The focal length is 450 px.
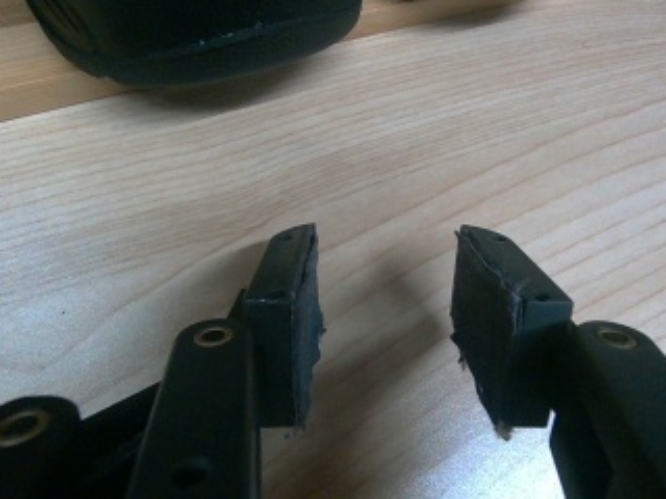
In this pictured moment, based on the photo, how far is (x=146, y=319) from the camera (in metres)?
0.105

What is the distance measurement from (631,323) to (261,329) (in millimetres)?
105

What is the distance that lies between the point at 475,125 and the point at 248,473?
0.123 meters

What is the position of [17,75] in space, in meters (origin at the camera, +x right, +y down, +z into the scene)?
(-0.079, -0.043, 0.114)

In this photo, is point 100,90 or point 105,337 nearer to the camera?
point 105,337

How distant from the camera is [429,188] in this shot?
0.421ft

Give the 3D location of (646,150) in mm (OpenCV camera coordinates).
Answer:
(103, -33, 145)

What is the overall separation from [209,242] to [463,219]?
0.069 m

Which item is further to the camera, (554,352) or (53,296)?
(53,296)

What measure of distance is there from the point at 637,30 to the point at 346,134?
12.8 centimetres

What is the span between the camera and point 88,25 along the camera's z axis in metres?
0.098

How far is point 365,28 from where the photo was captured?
146mm

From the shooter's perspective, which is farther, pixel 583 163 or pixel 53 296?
pixel 583 163

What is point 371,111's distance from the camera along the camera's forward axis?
0.447 feet

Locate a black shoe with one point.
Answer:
(196, 34)

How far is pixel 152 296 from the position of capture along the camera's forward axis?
10.7 cm

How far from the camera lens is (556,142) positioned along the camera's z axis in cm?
14.1

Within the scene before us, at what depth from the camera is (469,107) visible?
0.142m
